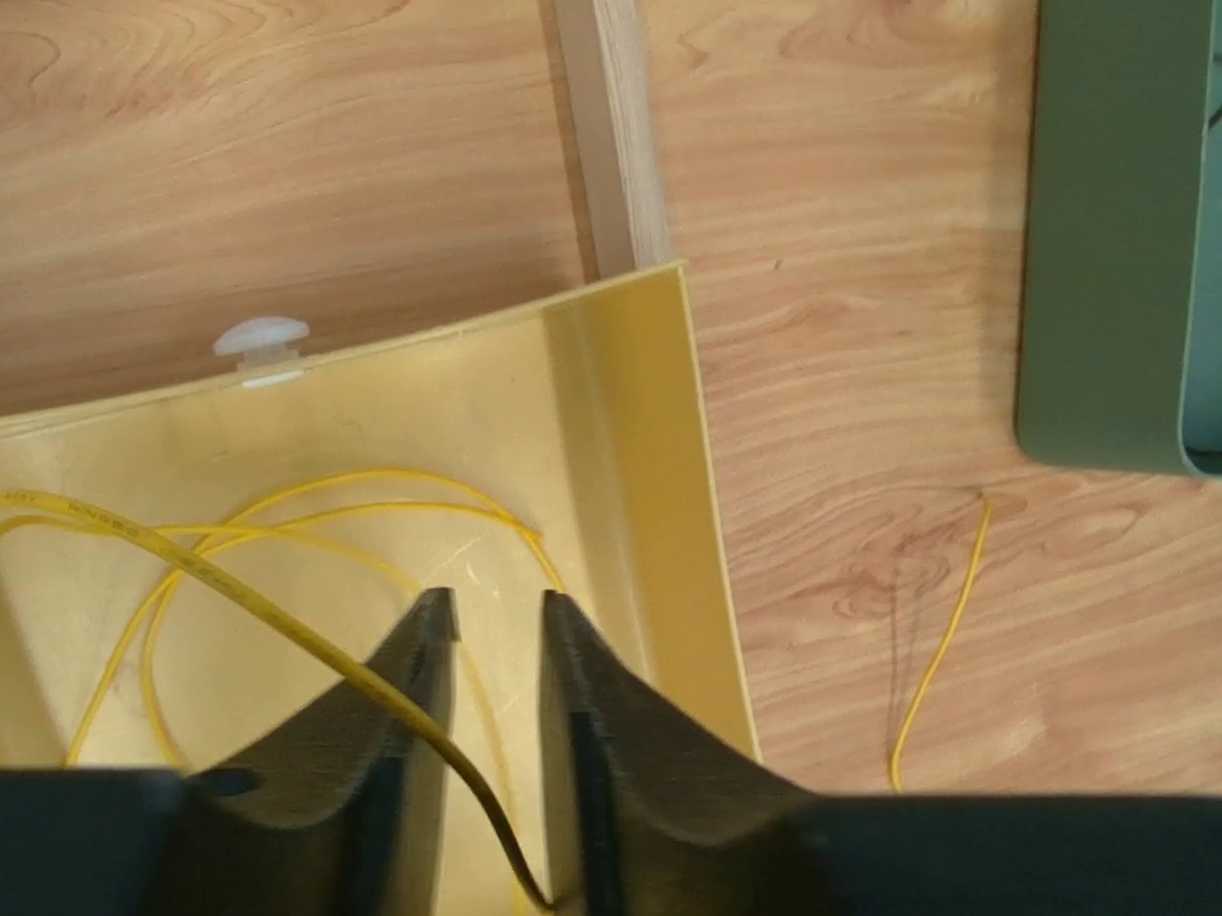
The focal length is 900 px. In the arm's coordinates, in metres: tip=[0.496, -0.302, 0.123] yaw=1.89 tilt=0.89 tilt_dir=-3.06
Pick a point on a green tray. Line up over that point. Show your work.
Green tray: at (1195, 229)
Spot straight below the gripper: (394, 564)
Error right in the image ≈ 0.208 m
Error up in the image ≈ 0.094 m
Image right, in the arm's axes = (cos(yaw), sin(yaw)) = (cos(1.89), sin(1.89)) = (-0.314, 0.949)
Image up, in the arm's axes = (-sin(yaw), cos(yaw)) = (-0.949, -0.314)
Move = error right × image right + error up × image up = 0.208 × (-0.314, 0.949) + 0.094 × (-0.949, -0.314) = (-0.155, 0.168) m
Target = tip + move = (0.496, -0.302) + (-0.155, 0.168) = (0.341, -0.134) m
Length of the move = √((-0.155)² + 0.168²) = 0.229 m
Lined up before the move (within 0.02 m)? 0.229 ≥ 0.02, so no
